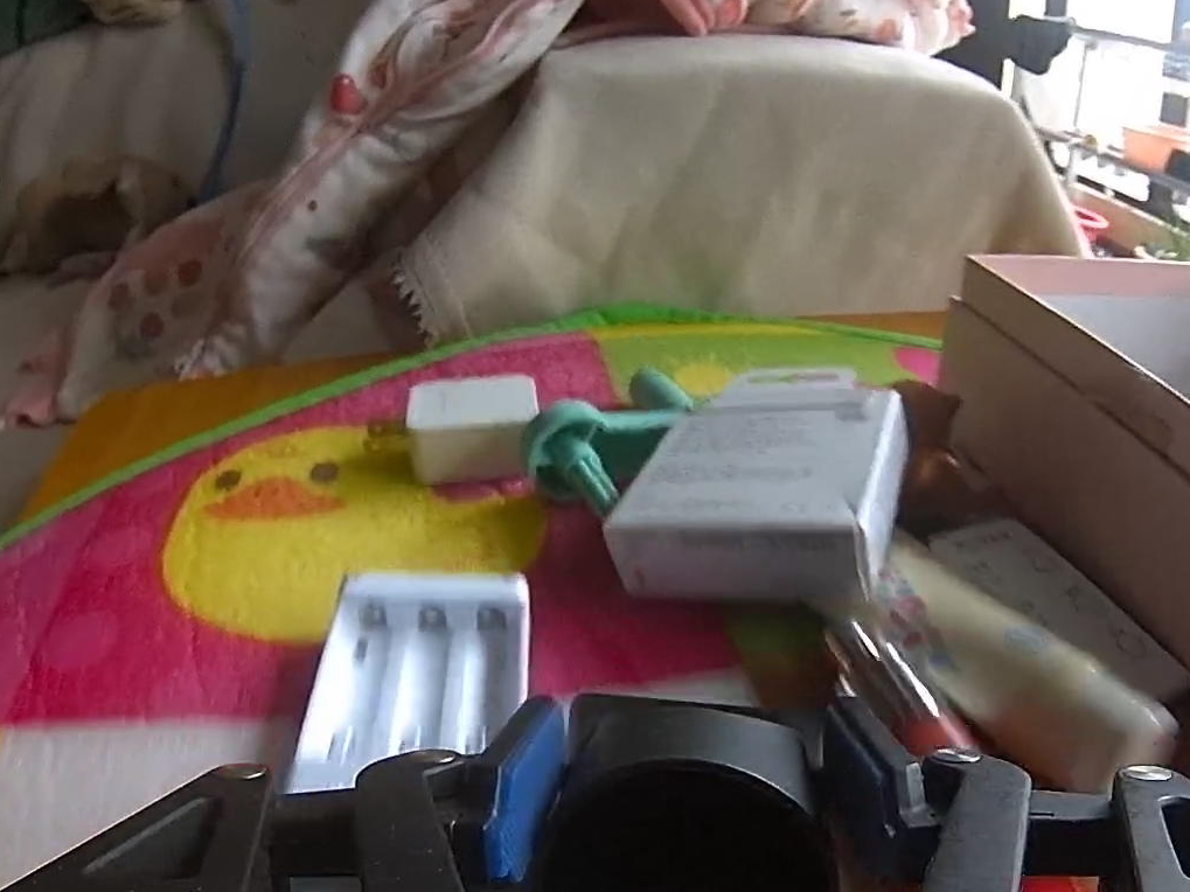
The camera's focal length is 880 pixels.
### In a depth map from this camera where larger values mean farther, would the teal clip have a larger value than the lip gloss?
yes

### If the camera image were flipped horizontally, on which side of the lip gloss would the white plug adapter appear, left or right?
right

### Going to the white battery charger after the cream tube, would the gripper head right or left?
left

### Suppose the gripper picks items starting from the bottom of the frame and working up. Which of the lip gloss or the white plug adapter does it pick second?
the white plug adapter

### After swapping the positions of the cream tube and the teal clip in an editor, which side of the teal clip is the cream tube on, left or right?
left

### A sideways reach starts at the white battery charger and ends at the lip gloss. Which image direction is that, left or right?
right

